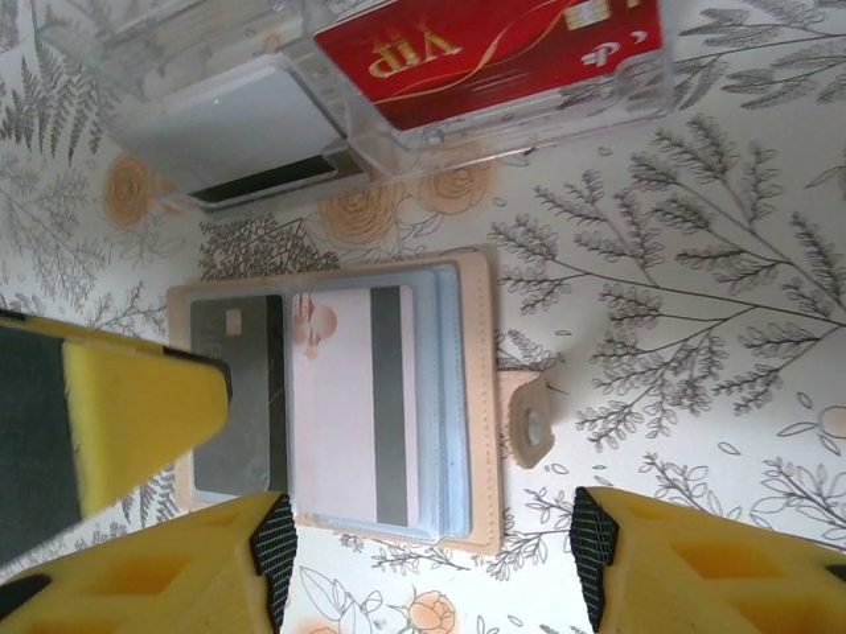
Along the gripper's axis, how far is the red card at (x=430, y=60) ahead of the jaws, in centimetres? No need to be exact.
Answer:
11 centimetres.
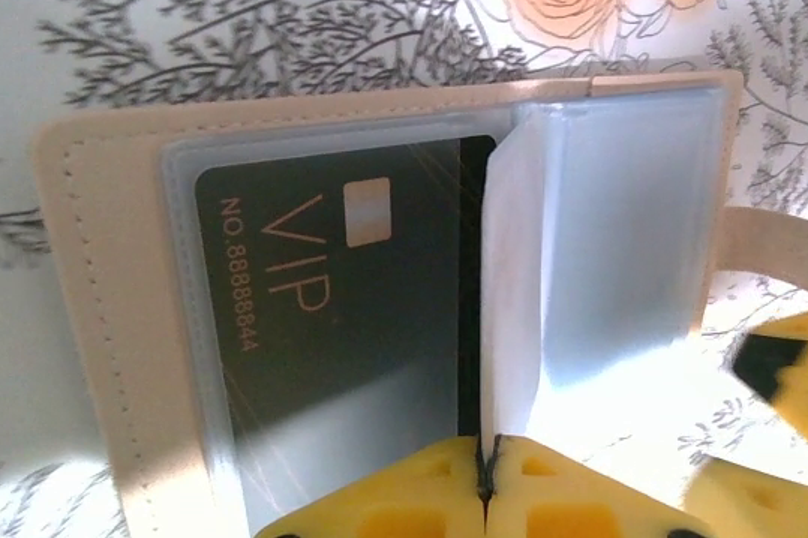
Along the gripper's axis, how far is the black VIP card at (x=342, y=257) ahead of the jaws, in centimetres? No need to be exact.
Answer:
2 centimetres.
